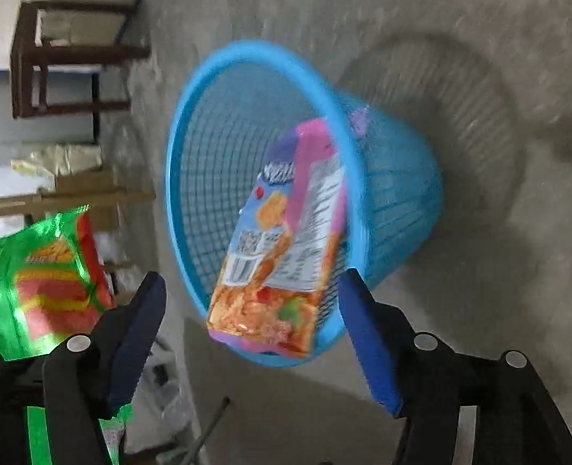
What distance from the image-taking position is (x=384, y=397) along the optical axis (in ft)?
0.239

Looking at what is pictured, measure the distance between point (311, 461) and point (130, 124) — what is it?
4.060ft

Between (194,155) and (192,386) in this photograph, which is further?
(192,386)

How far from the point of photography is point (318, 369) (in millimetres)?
564

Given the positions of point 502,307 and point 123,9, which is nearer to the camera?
point 502,307

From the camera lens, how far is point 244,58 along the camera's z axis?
0.249 meters

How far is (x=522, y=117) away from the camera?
263 millimetres

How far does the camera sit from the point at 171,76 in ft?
2.605

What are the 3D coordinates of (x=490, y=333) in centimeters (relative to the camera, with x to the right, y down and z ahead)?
(24.8, 12.7, 33.0)

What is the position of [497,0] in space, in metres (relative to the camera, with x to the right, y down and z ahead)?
(0.242, -0.239, 0.237)

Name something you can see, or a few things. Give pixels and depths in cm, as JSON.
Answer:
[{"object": "blue basket", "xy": [201, 187], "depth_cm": 38.1}]

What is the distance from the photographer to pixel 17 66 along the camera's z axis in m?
0.623

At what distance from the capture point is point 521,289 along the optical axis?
29.7cm

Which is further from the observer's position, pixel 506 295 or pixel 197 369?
pixel 197 369

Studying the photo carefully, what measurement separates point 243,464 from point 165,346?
54.8cm

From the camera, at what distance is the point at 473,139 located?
1.024 feet

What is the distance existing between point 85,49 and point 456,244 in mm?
1011

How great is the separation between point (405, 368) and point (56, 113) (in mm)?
1205
